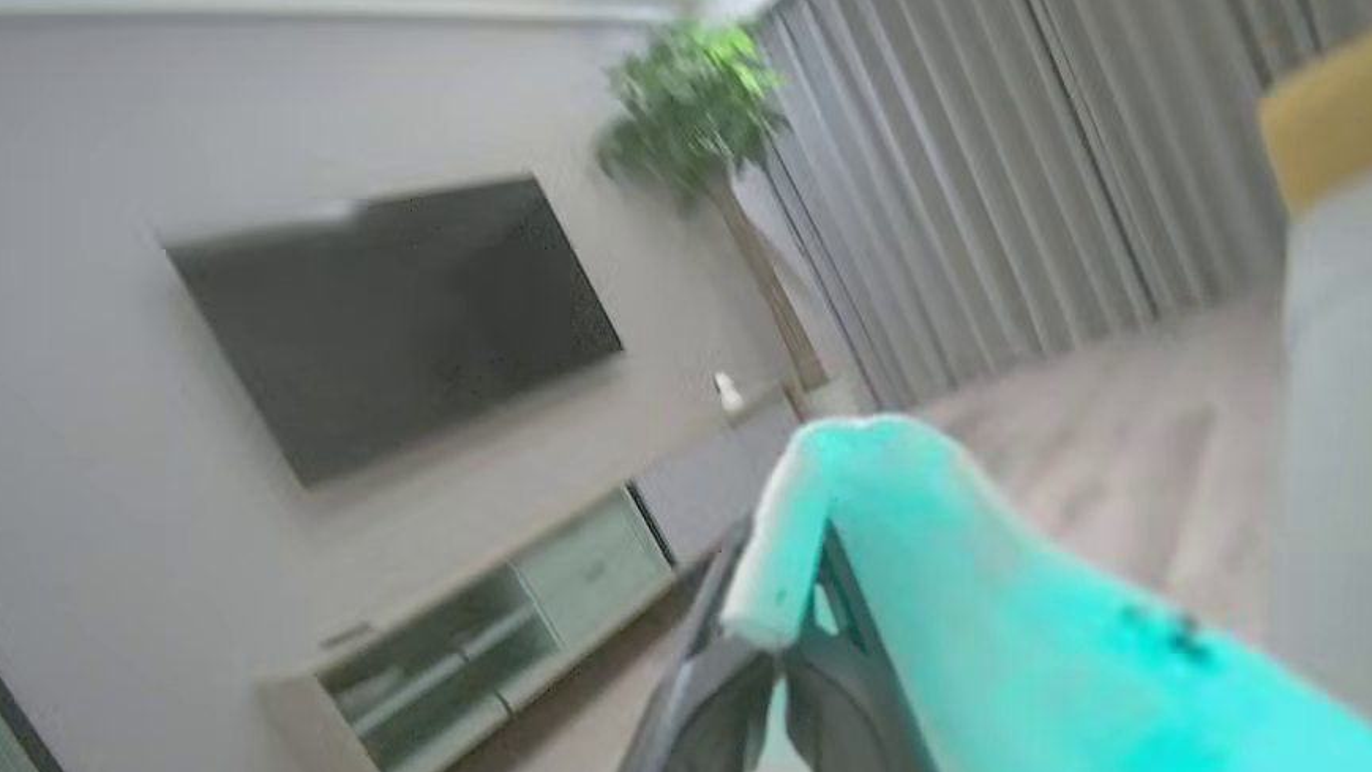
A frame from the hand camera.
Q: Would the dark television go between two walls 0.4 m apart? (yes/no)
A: No
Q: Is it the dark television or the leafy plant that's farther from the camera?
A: The leafy plant
